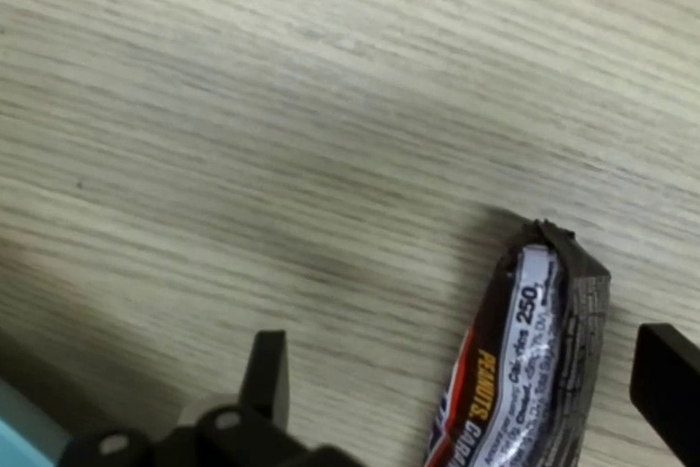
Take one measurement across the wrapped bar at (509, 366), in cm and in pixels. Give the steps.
True span ≈ 3.4 cm
Edge pixels: (458, 354), (594, 388)
Span in the image = √((594 − 458)² + (388 − 354)²) = 140 px
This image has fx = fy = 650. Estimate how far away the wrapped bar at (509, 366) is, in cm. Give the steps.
Depth = focal length × true span / span in the image = 650 × 3.4 / 140 = 15.8 cm
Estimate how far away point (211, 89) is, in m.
0.162
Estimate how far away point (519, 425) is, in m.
0.152
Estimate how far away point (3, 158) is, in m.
0.168
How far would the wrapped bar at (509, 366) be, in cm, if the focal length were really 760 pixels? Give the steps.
Depth = focal length × true span / span in the image = 760 × 3.4 / 140 = 18.5 cm
